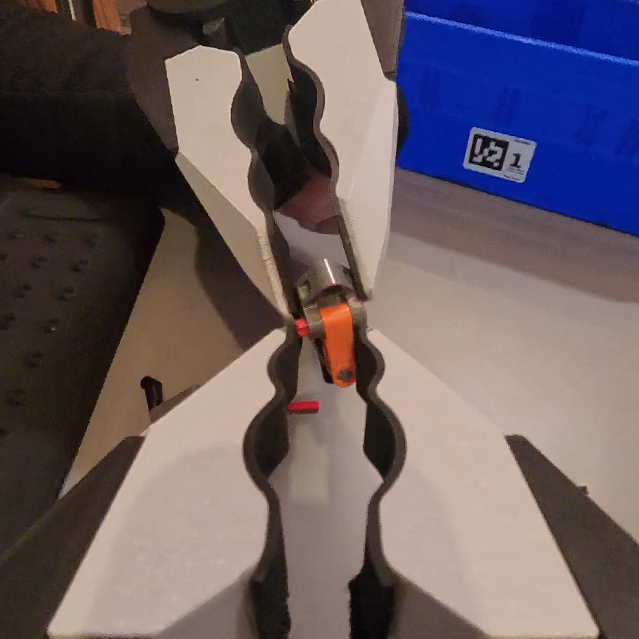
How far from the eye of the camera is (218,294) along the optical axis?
1.063ft

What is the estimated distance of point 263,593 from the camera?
0.223 ft

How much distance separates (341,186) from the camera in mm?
152

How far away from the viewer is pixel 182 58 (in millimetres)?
189

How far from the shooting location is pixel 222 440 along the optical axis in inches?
3.57

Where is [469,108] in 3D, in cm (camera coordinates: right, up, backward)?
(8.9, 12.1, -33.5)

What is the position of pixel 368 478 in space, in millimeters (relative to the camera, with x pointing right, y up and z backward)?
(24, -79, -250)

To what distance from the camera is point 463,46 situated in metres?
0.309

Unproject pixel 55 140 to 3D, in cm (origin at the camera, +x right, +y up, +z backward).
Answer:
(-16.0, 10.4, -34.3)

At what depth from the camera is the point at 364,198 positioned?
15.2 centimetres

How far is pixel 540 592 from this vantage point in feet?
0.210

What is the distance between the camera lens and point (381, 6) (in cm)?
17.8
